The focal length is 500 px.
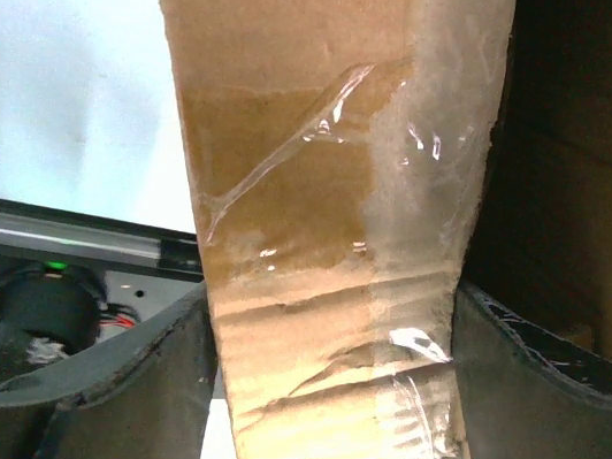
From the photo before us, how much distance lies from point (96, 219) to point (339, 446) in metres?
0.236

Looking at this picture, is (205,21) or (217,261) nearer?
(205,21)

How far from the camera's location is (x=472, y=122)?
0.098 meters

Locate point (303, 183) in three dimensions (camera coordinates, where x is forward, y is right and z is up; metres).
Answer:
(0.099, 0.000, 0.009)

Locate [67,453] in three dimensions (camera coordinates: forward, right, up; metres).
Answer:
(0.065, -0.030, -0.029)

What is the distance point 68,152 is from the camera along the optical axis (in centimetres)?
29.1

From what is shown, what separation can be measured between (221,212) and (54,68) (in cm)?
22.2

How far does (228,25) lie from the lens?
0.271ft

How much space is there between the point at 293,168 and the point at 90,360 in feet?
0.164

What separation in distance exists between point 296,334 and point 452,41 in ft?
0.232

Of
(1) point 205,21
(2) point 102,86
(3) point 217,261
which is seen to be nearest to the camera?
(1) point 205,21

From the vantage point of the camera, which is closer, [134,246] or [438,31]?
[438,31]

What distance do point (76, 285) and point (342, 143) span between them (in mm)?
260

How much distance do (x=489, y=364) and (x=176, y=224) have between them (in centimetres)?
25.5

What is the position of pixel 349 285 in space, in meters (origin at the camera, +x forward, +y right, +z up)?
(0.112, 0.010, -0.013)

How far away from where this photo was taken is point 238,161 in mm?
94

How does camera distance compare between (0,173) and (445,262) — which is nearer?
(445,262)

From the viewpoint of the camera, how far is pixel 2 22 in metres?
0.255

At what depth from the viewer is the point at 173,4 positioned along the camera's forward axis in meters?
0.080

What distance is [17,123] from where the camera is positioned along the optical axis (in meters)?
0.278

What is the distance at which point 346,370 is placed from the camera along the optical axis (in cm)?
12.3

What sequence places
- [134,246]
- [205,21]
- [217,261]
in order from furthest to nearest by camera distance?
[134,246]
[217,261]
[205,21]

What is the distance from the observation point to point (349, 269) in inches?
4.35
